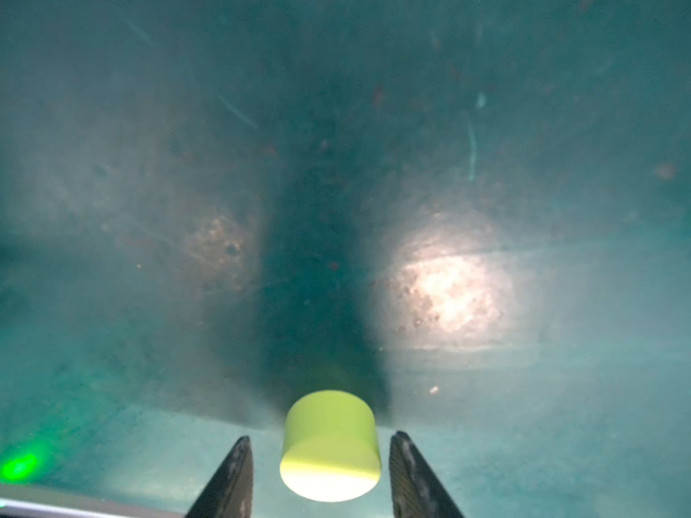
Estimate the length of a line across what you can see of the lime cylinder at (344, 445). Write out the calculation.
Physical span ≈ 2.7 cm
Edge pixels: (283, 445), (378, 445)
Apparent span = 378 − 283 = 95 px
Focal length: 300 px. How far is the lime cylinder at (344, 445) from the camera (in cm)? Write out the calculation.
Distance from the camera = focal length × physical span ÷ apparent span = 300 × 2.7 ÷ 95 = 8.5 cm
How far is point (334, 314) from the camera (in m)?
0.08
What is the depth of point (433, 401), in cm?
9.8
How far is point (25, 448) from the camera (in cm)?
11.3
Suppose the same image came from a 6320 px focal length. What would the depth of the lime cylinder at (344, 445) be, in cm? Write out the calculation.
Distance from the camera = focal length × physical span ÷ apparent span = 6320 × 2.7 ÷ 95 = 179.6 cm
